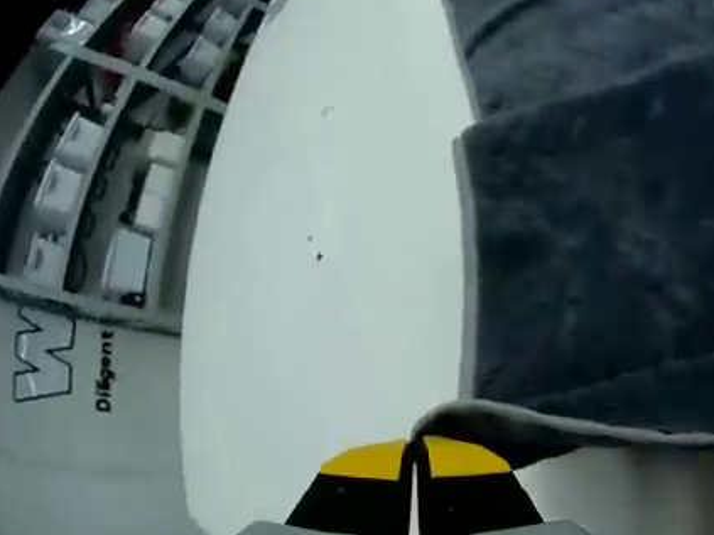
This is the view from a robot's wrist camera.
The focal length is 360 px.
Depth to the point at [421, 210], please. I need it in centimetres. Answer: It's roughly 30.1 cm from the lens.
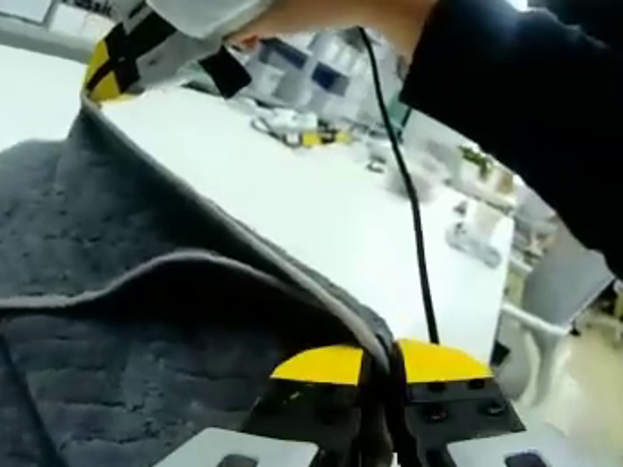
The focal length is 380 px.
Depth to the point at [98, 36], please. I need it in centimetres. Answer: It's roughly 195.8 cm from the lens.
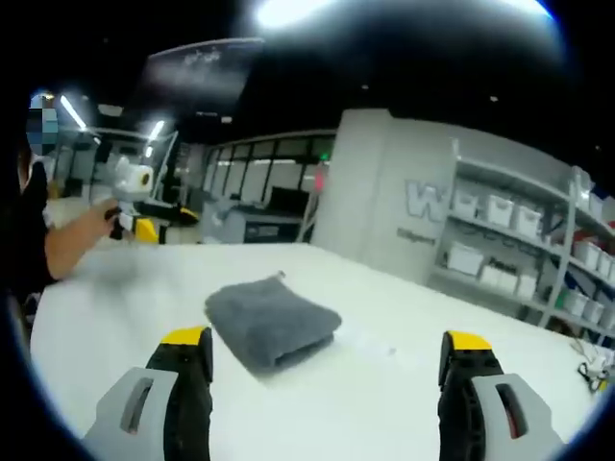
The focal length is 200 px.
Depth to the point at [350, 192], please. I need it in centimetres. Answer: It's roughly 266.7 cm from the lens.
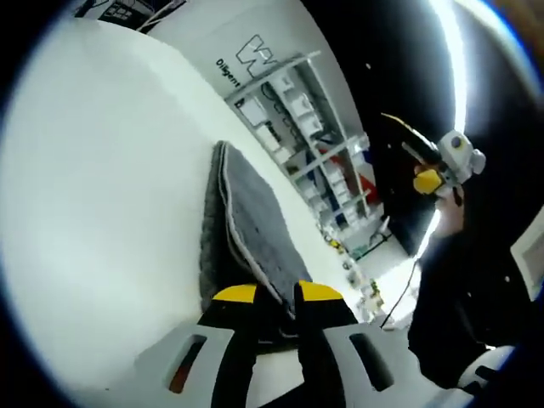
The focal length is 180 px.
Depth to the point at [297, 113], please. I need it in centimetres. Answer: It's roughly 212.9 cm from the lens.
